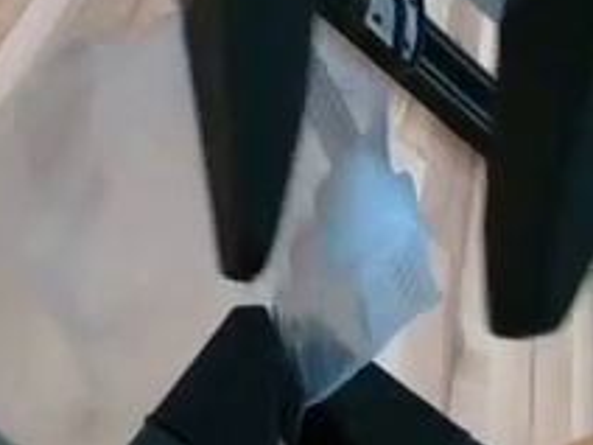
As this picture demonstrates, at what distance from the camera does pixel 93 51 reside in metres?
0.52

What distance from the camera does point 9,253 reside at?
16.82 inches

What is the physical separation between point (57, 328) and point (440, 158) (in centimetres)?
38.2

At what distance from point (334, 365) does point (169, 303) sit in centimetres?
40.0

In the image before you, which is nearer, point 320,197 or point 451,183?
point 320,197

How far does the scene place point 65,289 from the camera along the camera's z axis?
1.445 ft

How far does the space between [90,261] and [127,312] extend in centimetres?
3.2

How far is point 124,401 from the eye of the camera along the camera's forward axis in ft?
1.44

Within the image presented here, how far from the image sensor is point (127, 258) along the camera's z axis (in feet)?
1.55

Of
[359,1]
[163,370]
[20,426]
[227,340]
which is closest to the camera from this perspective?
[227,340]

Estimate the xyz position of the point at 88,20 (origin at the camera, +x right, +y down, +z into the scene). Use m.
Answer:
(-0.125, -0.120, 0.526)

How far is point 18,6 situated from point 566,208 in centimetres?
45.3

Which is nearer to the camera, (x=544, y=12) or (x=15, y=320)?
(x=544, y=12)

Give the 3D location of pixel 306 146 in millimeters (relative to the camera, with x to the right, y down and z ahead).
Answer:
(1, -9, 102)

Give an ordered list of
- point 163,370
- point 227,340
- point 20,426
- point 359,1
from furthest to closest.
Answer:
point 359,1, point 163,370, point 20,426, point 227,340

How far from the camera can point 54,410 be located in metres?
0.41

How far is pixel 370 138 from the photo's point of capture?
0.10 m

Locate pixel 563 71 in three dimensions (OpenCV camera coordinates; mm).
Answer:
(29, -17, 102)

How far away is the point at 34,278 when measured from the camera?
43.0 centimetres

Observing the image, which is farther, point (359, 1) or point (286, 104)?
point (359, 1)

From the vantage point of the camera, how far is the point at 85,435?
0.41 metres

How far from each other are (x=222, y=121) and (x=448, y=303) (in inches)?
22.36

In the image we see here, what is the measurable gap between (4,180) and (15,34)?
3.68 inches
